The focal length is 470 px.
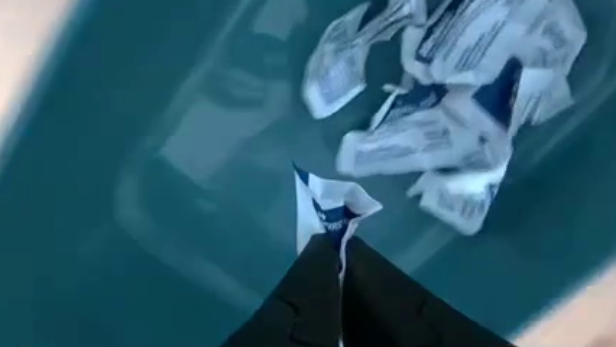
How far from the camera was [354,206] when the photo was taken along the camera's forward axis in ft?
0.571

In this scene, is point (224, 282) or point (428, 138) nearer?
point (428, 138)

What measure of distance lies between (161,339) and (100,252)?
0.039 m

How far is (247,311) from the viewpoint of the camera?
0.648 feet

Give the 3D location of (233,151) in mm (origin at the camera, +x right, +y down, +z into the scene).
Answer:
(-28, -8, 172)

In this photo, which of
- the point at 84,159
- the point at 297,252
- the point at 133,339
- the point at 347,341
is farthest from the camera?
the point at 297,252

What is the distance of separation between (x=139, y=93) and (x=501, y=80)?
0.115 m

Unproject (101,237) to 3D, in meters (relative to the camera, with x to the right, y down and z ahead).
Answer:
(-0.077, 0.024, 0.171)

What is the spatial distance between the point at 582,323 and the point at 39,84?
0.717ft

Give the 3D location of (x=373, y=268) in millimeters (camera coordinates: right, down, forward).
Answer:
(12, 17, 87)

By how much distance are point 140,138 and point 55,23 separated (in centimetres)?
5.3

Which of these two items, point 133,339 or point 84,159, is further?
point 133,339

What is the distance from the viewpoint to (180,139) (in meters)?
0.171

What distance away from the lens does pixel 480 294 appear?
16.1 cm

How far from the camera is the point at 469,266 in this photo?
17.0cm

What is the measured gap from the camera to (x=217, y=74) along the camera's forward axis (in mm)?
161

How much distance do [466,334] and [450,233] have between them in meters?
0.124

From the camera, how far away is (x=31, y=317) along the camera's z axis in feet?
0.463

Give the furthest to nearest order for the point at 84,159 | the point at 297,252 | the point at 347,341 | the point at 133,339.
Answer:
the point at 297,252, the point at 133,339, the point at 84,159, the point at 347,341

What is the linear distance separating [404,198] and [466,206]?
0.073ft

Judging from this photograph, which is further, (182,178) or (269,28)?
(182,178)

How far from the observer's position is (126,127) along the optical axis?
15.6 centimetres

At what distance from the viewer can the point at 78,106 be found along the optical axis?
11.5 cm
